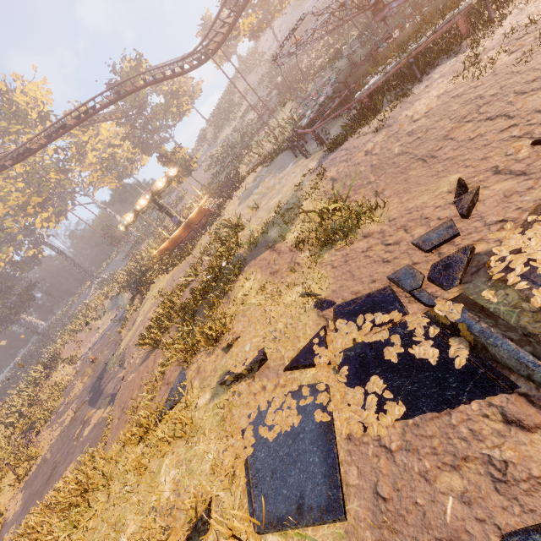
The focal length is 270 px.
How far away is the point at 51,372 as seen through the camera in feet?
88.5

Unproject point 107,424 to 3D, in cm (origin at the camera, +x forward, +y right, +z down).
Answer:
(975, -587, 556)

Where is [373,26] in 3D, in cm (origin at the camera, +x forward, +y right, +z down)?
(1933, 734, -1743)

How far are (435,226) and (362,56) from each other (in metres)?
16.8

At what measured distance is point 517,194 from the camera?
383cm

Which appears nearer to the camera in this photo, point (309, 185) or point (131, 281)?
point (309, 185)

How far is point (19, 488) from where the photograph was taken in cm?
1291

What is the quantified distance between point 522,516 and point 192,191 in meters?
49.4

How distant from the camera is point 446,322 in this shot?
10.2ft

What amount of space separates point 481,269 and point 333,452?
117 inches

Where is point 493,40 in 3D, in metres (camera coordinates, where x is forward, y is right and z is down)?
(6.76, 5.56, -5.73)

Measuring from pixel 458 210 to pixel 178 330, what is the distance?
28.4ft

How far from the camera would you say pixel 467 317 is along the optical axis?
295cm

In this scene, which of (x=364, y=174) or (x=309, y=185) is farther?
(x=309, y=185)

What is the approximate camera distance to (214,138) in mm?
55344

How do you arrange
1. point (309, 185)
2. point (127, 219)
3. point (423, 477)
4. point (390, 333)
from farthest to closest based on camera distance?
point (127, 219) → point (309, 185) → point (390, 333) → point (423, 477)

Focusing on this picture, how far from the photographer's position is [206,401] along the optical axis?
552 cm

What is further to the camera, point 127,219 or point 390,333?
point 127,219

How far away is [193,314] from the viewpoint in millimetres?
9531

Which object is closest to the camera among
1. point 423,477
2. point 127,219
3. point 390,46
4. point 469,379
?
point 423,477

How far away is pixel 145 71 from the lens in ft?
76.0

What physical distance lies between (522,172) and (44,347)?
66.7m

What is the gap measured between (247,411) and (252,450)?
0.71 metres
